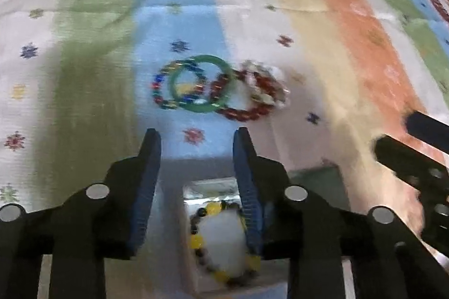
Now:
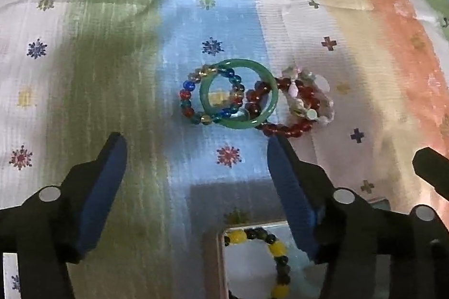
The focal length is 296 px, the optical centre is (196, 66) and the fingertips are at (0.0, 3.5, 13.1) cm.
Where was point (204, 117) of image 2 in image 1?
[172, 103]
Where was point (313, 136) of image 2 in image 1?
[271, 119]
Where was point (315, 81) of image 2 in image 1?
[271, 72]
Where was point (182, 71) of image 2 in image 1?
[154, 67]
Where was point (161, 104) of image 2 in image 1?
[135, 94]
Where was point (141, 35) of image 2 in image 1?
[118, 38]
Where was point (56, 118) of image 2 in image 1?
[45, 108]
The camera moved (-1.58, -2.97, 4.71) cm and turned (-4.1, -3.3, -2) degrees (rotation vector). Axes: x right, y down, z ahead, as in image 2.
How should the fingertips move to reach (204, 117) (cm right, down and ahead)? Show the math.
Same point in image 1: (172, 103)
Lens distortion: small
Without the rotation = (172, 103) rotated by (4.1, 3.3, 2) degrees = (188, 81)
Disparity in y = 81 - 117 = -36 px
Pixels from centre = 81 - 66 = 15 px
Depth = (focal length * move down - pixels from centre * move ahead) / disparity = (296 * (-2.97) - 15 * 4.71) / (-36) = (-879.12 - 70.65) / (-36) = -949.77 / (-36) = 26.4 cm
Right of the camera = (x - centre x) * depth / focal length = (204 - 196) * 26.4 / 296 = 0.7 cm
Down from the camera = (y - centre y) * depth / focal length = (117 - 66) * 26.4 / 296 = 4.5 cm
From the fingertips = (right, down, depth) - fingertips = (0.7, 4.5, 26.4) - (0.0, 3.5, 13.1) = (0.7, 1.0, 13.3) cm
Between the fingers? no
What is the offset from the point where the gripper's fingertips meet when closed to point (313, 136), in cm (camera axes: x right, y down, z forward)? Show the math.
Same point in image 1: (271, 119)
Lens distortion: too large to triangulate
Estimated depth ≈ 27.3 cm
Right of the camera ≈ 11.7 cm
Down from the camera ≈ 7.0 cm
From the fingertips = (right, down, depth) - fingertips = (11.7, 7.0, 27.3) - (0.0, 3.5, 13.1) = (11.7, 3.5, 14.2) cm
Between the fingers? no
